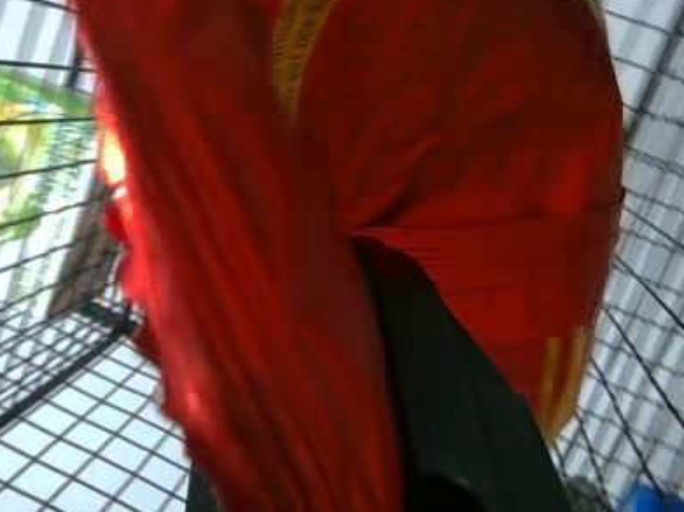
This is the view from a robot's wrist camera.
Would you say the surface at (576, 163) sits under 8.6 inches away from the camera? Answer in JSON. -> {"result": true}
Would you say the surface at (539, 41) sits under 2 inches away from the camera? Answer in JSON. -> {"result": false}
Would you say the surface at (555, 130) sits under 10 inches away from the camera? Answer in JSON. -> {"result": true}
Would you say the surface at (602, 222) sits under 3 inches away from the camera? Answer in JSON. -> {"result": false}
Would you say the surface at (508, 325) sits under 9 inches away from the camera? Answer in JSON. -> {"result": true}
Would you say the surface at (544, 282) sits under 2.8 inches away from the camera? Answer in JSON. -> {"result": false}
